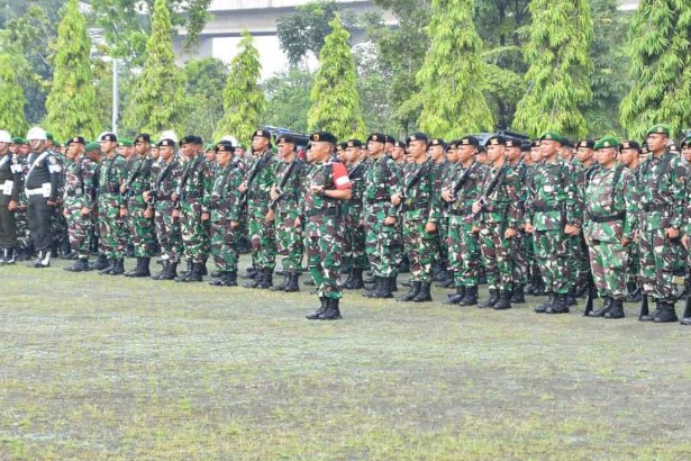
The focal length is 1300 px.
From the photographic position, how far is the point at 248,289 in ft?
50.8

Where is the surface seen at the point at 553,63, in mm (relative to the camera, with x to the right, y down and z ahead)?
(4099, -3291, 25520)

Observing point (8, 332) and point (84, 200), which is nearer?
point (8, 332)

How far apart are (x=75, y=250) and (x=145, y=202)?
1.38 metres

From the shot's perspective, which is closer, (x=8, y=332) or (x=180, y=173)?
(x=8, y=332)

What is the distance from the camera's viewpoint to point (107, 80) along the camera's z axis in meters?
47.2

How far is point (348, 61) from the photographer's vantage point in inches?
1180

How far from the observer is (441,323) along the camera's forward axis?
12116mm

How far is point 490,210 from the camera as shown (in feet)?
45.0

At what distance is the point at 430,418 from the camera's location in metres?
7.26

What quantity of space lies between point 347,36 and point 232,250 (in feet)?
48.0

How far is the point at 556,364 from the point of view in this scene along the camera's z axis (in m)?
9.33

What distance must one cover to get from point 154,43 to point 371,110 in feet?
34.2

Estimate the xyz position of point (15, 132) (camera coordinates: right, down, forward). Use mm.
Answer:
(-9558, -2845, 37658)

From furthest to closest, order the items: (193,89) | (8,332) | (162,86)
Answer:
(193,89) > (162,86) > (8,332)

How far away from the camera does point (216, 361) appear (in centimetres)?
931

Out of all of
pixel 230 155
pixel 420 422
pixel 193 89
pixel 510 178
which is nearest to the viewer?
pixel 420 422

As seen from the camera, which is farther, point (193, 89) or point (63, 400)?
point (193, 89)

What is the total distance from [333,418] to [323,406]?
0.36 meters

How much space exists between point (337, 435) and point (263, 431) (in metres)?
0.41

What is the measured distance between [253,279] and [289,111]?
29.4 m

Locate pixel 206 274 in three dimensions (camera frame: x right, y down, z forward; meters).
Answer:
(-1.87, 0.60, 17.42)

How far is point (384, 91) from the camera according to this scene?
40.7 metres
